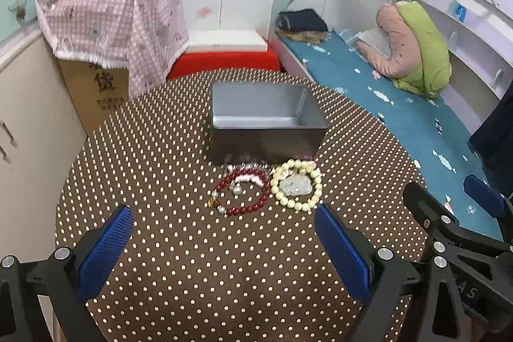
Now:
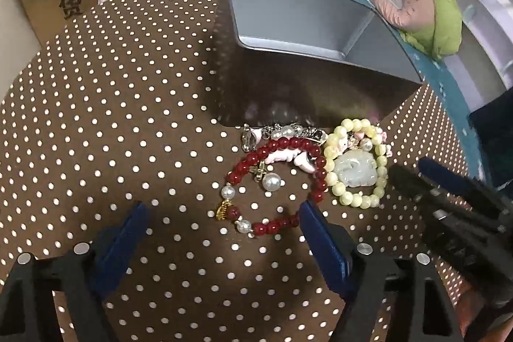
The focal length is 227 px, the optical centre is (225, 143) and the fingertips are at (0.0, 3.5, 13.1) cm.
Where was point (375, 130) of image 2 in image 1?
[308, 163]
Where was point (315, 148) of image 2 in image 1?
[263, 175]
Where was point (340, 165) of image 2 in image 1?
[283, 183]
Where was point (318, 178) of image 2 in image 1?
[265, 189]
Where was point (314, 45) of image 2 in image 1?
[270, 116]
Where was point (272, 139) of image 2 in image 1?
[238, 170]
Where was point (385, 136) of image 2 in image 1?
[315, 165]
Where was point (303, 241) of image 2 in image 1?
[255, 221]
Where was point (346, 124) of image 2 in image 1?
[289, 162]
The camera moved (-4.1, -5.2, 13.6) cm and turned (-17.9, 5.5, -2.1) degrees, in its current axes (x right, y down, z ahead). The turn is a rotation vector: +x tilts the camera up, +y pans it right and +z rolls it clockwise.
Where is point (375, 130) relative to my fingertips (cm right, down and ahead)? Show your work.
In image 1: (308, 163)
Lens distortion: too large to triangulate
Depth by eye ≈ 15.6 cm
Right of the camera ≈ 12.2 cm
Down from the camera ≈ -1.0 cm
Offset = (right, down, depth) − fingertips = (12.2, -1.0, 15.6) − (0.0, 3.5, 13.1) = (12.2, -4.5, 2.5) cm
Is that point where the fingertips would close? no
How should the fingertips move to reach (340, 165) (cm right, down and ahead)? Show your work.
In image 1: (283, 183)
Lens distortion: too large to triangulate
Depth by eye ≈ 14.5 cm
Right of the camera ≈ 8.1 cm
Down from the camera ≈ 1.6 cm
Offset = (right, down, depth) − fingertips = (8.1, 1.6, 14.5) − (0.0, 3.5, 13.1) = (8.1, -1.9, 1.4) cm
Is that point where the fingertips would close? no
